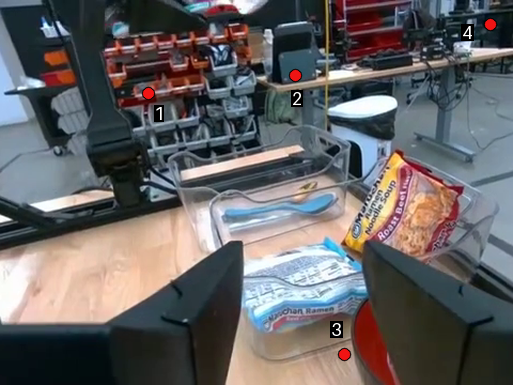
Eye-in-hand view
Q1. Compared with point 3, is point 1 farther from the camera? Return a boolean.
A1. True

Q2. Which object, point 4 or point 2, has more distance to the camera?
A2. Point 4.

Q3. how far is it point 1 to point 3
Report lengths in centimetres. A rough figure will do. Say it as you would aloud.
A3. Two hundred four centimetres.

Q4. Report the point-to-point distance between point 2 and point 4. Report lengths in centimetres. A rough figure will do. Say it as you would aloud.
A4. Four hundred seven centimetres.

